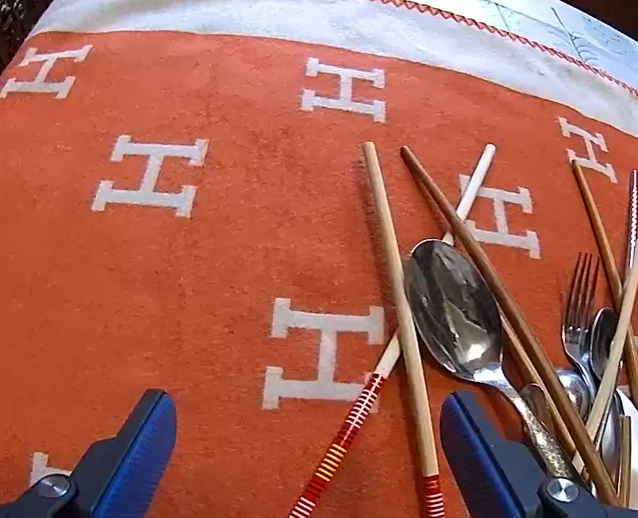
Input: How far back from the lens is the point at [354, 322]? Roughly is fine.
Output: Approximately 184 mm.
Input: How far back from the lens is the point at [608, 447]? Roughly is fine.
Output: Approximately 168 mm.
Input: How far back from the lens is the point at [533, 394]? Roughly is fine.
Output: Approximately 179 mm.
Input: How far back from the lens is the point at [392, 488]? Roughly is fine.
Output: Approximately 158 mm.
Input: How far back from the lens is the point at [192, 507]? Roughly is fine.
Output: Approximately 141 mm.
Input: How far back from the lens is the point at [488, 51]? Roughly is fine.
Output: Approximately 290 mm.
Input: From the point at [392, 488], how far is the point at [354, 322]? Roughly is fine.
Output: Approximately 69 mm.
